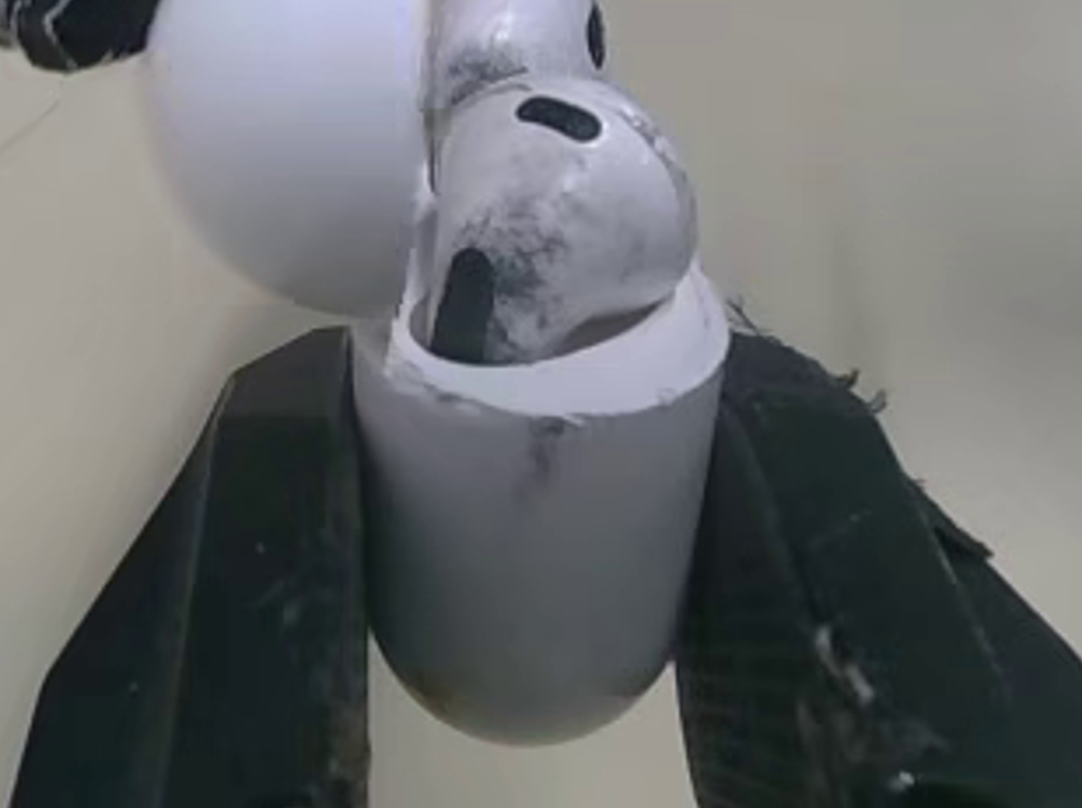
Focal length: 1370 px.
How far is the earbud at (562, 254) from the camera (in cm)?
7.0
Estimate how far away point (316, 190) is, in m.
0.071
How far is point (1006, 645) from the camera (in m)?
0.063
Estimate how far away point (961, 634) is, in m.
0.063
